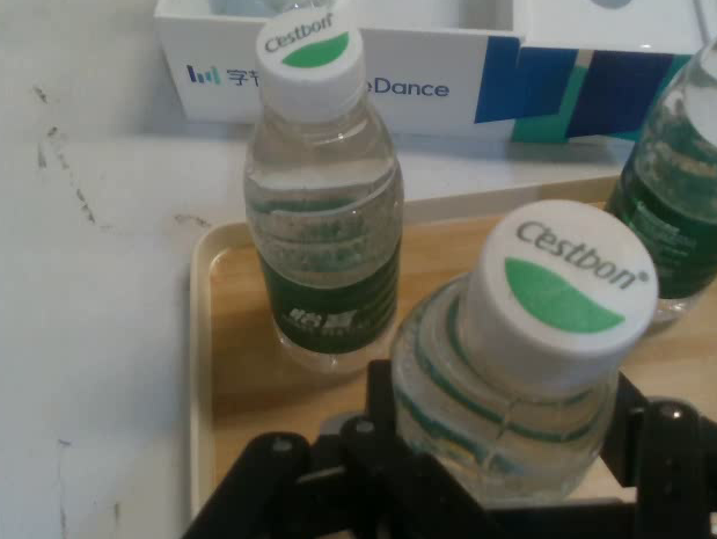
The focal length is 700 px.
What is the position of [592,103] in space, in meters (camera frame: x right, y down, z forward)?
(0.133, -0.094, 0.402)

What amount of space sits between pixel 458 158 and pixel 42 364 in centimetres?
26.1

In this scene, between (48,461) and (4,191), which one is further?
(4,191)

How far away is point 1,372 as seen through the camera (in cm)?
36.1

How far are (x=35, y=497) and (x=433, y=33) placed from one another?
0.301 meters

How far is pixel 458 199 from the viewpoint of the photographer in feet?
1.295

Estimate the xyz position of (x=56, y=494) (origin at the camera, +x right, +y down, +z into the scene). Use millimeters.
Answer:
(-140, 105, 328)

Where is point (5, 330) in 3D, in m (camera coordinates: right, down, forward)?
(-0.187, 0.033, 0.374)

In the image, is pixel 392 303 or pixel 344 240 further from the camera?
pixel 392 303

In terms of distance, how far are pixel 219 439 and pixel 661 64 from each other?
0.298 m

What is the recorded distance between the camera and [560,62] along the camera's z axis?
379mm

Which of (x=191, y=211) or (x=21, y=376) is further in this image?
(x=191, y=211)

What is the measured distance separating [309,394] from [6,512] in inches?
5.84

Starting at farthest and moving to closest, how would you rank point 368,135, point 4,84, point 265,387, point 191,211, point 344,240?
point 4,84 → point 191,211 → point 265,387 → point 344,240 → point 368,135

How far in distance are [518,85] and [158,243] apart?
22.2cm

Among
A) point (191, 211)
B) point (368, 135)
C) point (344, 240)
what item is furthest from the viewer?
point (191, 211)

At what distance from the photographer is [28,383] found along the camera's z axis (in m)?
0.358

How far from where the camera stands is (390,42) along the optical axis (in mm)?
379

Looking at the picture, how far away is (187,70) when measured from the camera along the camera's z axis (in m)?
0.411

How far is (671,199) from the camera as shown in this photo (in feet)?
0.902

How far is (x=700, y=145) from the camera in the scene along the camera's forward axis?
254 millimetres

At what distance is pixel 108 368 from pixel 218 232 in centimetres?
9.0

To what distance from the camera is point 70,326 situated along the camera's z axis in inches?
14.72
